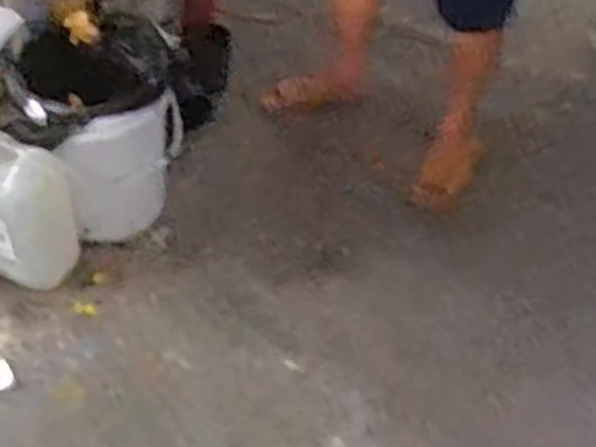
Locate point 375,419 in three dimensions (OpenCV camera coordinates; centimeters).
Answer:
(11.6, 30.6, 148.2)

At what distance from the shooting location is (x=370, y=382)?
1515 mm

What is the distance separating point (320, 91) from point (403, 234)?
378 mm

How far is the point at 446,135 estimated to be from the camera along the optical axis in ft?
6.04

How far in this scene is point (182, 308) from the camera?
160.4cm

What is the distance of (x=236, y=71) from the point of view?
1.97 meters

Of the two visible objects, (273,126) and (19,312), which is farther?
(273,126)

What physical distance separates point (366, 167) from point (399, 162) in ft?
0.23

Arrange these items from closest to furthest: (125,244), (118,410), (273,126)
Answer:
1. (118,410)
2. (125,244)
3. (273,126)

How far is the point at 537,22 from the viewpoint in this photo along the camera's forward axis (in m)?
2.15

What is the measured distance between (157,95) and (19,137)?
26.5 cm

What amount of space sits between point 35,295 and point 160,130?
1.262 ft

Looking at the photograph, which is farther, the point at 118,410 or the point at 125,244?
the point at 125,244

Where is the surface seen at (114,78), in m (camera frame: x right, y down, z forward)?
(-0.343, -0.272, 1.646)

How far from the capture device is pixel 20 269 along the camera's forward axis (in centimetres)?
156.4

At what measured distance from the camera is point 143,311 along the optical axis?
5.234 feet

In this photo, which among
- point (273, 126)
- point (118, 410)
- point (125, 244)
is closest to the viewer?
point (118, 410)

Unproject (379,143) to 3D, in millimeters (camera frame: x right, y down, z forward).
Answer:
(163, -166, 1890)

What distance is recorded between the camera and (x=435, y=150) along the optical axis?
184.6cm

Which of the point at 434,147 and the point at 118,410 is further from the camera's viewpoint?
the point at 434,147

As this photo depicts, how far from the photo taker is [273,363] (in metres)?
1.54

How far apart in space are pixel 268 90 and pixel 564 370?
0.81 meters

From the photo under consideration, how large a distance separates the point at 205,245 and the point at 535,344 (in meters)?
0.64
